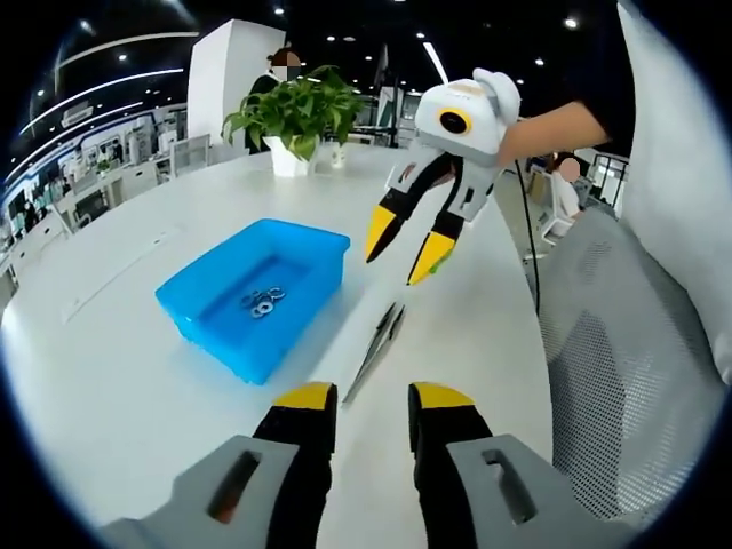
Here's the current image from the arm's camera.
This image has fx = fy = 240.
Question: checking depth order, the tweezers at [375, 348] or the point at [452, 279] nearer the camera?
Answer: The tweezers at [375, 348].

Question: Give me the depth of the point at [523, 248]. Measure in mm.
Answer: 2319 mm.

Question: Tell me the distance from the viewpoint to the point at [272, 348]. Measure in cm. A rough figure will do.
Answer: 16 cm.

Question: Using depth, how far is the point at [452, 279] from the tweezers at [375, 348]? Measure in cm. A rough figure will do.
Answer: 15 cm.

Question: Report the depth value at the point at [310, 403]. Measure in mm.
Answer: 89 mm.

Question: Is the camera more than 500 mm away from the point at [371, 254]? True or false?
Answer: False.

